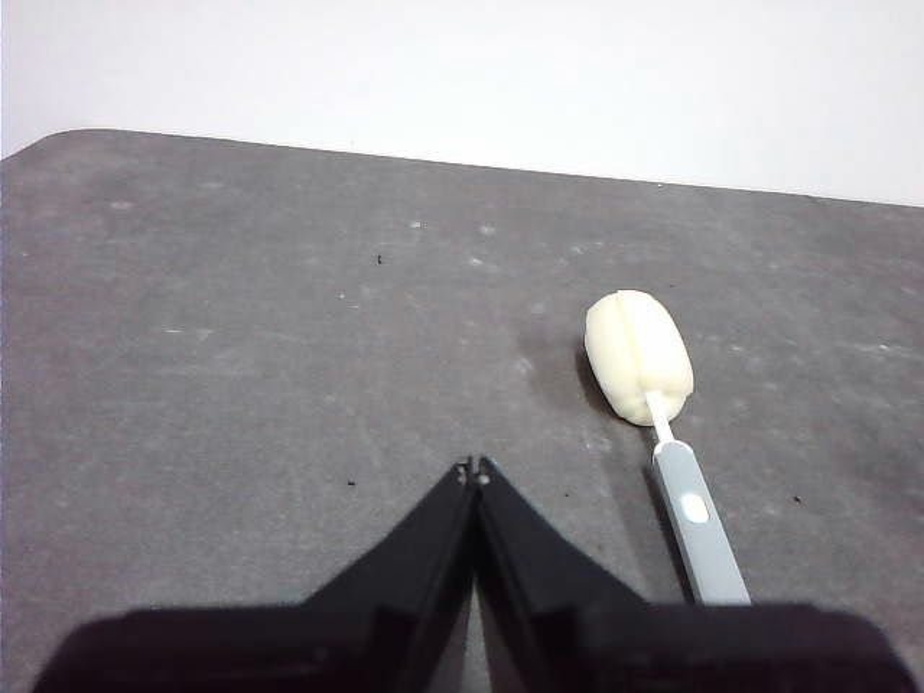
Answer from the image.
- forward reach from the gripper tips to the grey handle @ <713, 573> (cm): 9.3
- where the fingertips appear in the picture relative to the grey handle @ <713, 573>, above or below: above
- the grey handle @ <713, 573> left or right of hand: right
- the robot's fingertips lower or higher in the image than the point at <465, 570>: higher
